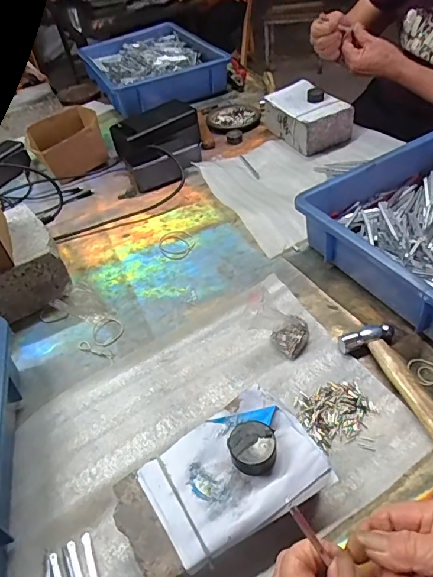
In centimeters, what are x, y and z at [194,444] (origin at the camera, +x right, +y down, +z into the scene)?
(-1.9, 13.4, 37.6)

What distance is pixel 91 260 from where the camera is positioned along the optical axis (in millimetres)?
633

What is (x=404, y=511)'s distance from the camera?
283 millimetres

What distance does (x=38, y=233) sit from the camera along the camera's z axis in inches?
22.12

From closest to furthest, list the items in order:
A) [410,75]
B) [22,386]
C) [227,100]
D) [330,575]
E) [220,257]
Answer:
[330,575] < [22,386] < [220,257] < [410,75] < [227,100]

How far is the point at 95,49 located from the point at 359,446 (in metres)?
1.153

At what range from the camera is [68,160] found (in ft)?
2.483

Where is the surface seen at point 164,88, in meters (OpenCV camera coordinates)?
(-0.113, -0.432, 0.941)

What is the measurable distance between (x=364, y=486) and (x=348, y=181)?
38.3cm

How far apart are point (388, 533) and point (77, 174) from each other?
707 millimetres

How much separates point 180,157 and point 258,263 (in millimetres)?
257

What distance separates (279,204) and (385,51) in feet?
1.056

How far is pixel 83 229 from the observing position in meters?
0.690

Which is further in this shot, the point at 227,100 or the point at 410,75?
the point at 227,100

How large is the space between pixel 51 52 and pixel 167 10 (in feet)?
3.672

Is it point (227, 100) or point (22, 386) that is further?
point (227, 100)

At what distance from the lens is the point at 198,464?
0.363 m

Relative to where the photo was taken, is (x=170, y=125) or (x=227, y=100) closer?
(x=170, y=125)

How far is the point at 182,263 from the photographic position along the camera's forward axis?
1.991 ft

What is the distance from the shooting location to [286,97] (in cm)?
78.7

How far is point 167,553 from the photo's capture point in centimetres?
32.1

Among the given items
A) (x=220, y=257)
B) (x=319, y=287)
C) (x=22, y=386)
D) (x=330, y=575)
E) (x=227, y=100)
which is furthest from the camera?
(x=227, y=100)

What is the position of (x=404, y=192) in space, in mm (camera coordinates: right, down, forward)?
(269, -137, 622)
